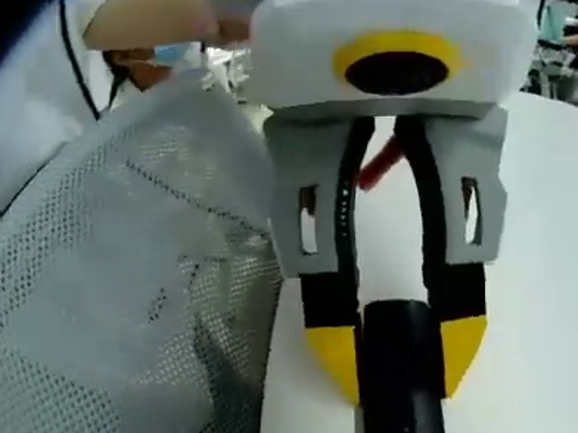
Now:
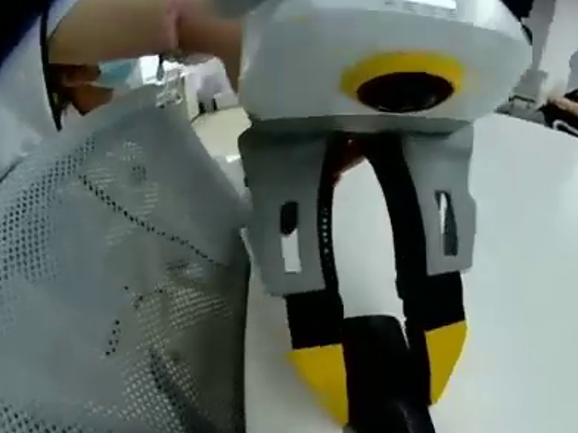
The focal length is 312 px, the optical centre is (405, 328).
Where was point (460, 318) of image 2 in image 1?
[481, 312]
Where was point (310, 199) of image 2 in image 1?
[330, 182]
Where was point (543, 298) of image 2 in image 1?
out of view
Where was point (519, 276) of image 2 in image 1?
[567, 274]
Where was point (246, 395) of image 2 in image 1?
[270, 365]
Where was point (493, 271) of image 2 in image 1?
[539, 265]
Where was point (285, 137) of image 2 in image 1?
[301, 124]
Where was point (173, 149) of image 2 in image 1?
[220, 130]
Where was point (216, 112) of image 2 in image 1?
hidden
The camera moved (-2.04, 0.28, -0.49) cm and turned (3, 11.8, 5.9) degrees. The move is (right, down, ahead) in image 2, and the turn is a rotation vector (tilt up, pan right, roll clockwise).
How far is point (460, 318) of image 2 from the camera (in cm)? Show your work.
Match in image 1: (481, 312)
Lens distortion: small
Without the rotation = (481, 312) rotated by (-3, -11.8, -5.9) degrees = (414, 324)
Disparity in x = 414 - 460 = -46 px
Pixels from centre = 414 - 405 = 9 px
Depth = (focal length * move right - pixels from centre * move ahead) / disparity = (312 * (-2.04) - 9 * (-0.49)) / (-46) = (-636.48 - (-4.41)) / (-46) = -632.07 / (-46) = 13.7 cm
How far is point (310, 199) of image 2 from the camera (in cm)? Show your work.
Match in image 1: (330, 182)
Lens distortion: too large to triangulate
Depth by eye: about 10.2 cm
